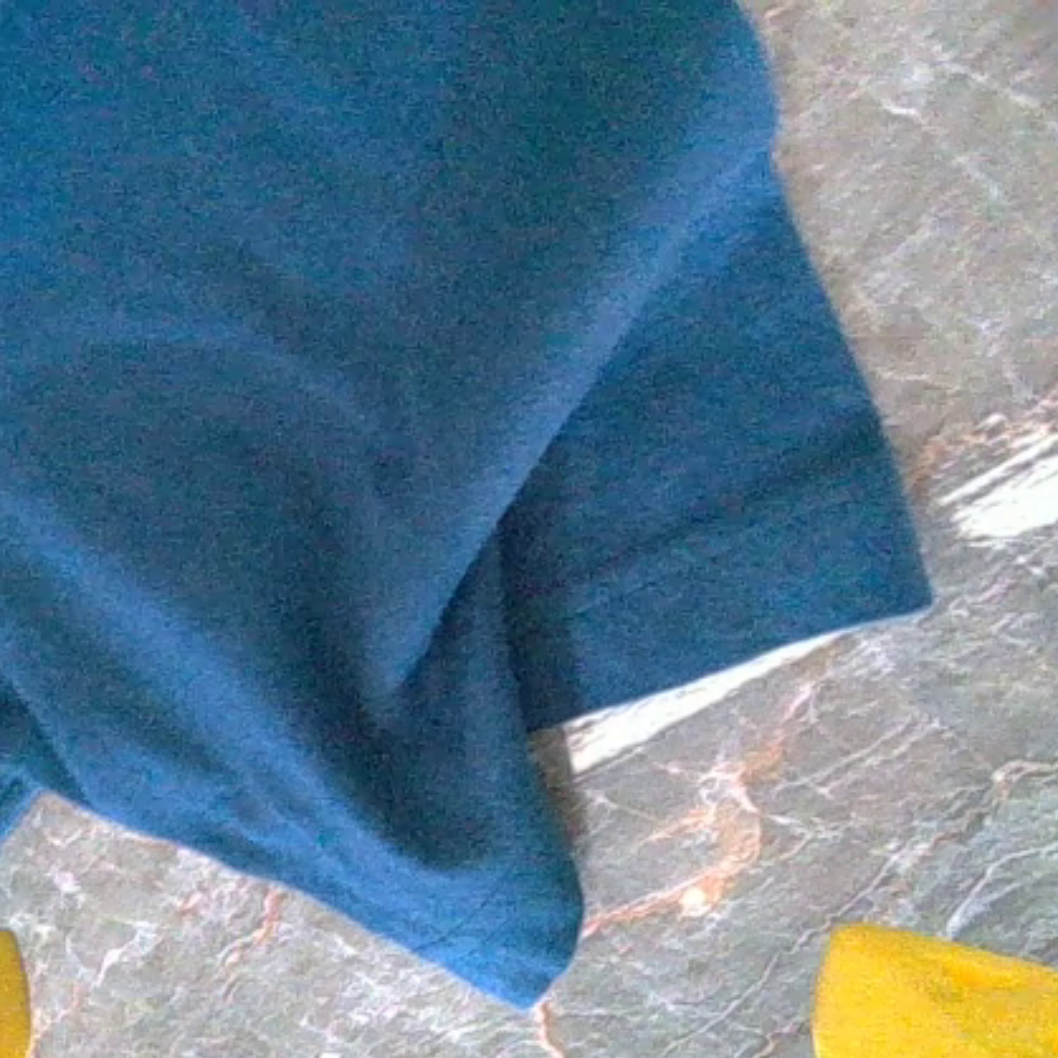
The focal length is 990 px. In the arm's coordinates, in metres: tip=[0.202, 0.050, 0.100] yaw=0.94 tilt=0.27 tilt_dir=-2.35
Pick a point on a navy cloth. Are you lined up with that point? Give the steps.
Navy cloth: at (198, 418)
Where the gripper would land: (549, 609)
Offset right in the picture ~ -0.061 m
Offset up in the picture ~ 0.030 m
Picture right, in the arm's axes = (cos(yaw), sin(yaw)) = (cos(0.94), sin(0.94)) = (0.590, 0.808)
Picture up, in the arm's axes = (-sin(yaw), cos(yaw)) = (-0.808, 0.590)
Move = offset right * picture right + offset up * picture up = -0.061 * (0.590, 0.808) + 0.030 * (-0.808, 0.590) = (-0.060, -0.032) m
Goal = tip + move = (0.202, 0.050) + (-0.060, -0.032) = (0.142, 0.018) m
Length of the move = sqrt((-0.060)**2 + (-0.032)**2) = 0.068 m
Lined up (within 0.02 m)? 0.068 >= 0.02, so no
